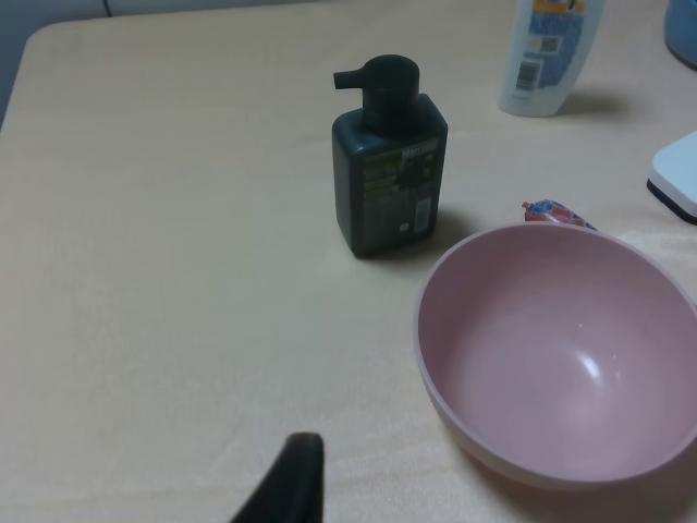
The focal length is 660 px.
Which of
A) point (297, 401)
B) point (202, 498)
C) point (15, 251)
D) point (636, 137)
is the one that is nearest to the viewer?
point (202, 498)

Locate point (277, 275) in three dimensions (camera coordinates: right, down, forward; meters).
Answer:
(-0.050, 0.005, 0.427)

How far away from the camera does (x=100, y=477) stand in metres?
0.344

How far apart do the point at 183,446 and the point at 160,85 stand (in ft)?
1.034

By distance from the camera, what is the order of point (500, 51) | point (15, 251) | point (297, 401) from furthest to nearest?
point (500, 51) > point (15, 251) > point (297, 401)

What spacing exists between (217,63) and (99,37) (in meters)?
0.112

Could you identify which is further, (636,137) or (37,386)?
(636,137)

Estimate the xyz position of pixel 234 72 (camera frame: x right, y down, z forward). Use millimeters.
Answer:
(-100, -162, 553)

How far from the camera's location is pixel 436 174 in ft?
1.304

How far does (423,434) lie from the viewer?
35.4 centimetres

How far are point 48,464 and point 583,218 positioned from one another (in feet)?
1.182

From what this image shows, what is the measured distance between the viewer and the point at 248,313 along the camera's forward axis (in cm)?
40.9

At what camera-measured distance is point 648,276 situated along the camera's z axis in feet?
1.141

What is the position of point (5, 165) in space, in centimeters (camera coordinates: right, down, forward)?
(-25.6, -7.5, 48.9)

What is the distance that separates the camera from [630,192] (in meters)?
0.469

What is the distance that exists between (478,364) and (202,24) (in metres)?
0.404

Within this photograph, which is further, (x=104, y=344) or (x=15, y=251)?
(x=15, y=251)

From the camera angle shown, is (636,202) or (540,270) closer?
(540,270)

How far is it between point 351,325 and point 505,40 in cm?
31.9

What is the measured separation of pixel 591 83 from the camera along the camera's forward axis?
0.540 metres

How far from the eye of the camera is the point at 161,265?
0.434 meters

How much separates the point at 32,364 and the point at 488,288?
0.267m

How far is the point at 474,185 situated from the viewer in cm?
47.5
